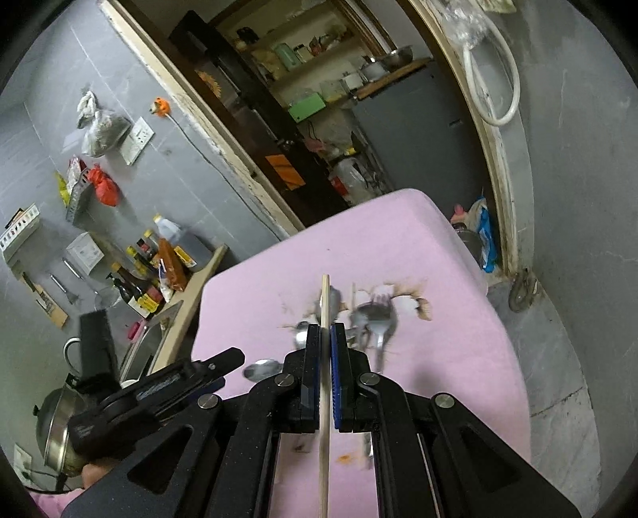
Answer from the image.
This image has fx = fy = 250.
range to the open doorway at pixel (x=319, y=100) = 56.0 inches
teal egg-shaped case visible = False
